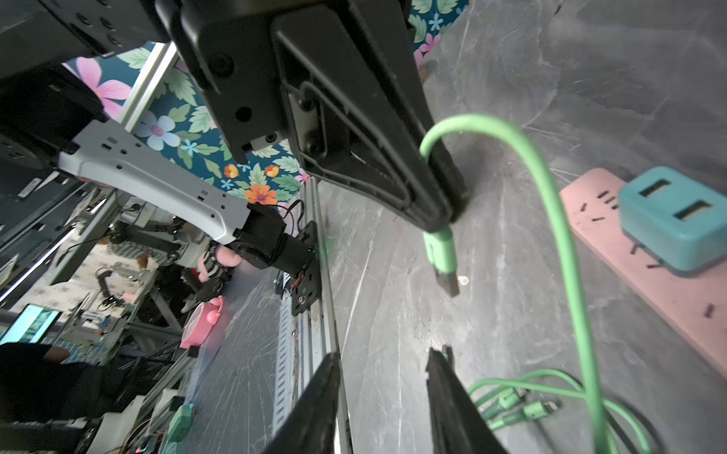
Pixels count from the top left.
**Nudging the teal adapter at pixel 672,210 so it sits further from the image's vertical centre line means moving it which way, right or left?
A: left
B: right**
B

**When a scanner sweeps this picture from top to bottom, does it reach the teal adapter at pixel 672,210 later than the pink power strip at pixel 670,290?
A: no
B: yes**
A

